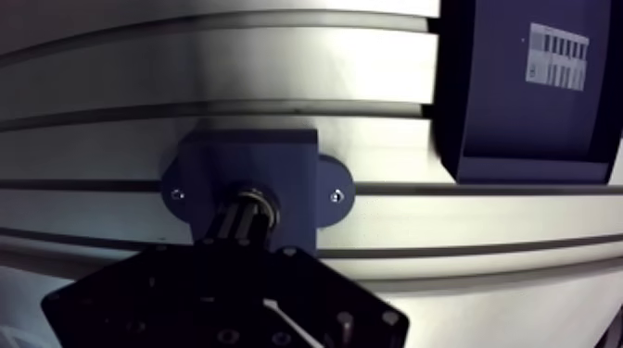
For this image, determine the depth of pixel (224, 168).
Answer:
7.2 inches.
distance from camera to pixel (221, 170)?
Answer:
7.3 inches.
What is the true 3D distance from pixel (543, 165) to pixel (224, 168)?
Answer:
7.2 inches.
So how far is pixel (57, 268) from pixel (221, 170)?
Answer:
7.8 inches.
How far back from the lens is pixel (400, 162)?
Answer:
8.2 inches.
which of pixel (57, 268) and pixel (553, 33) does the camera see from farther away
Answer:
Pixel (57, 268).
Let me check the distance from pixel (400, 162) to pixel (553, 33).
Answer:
5.1 inches.
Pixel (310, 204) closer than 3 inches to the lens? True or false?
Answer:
False.
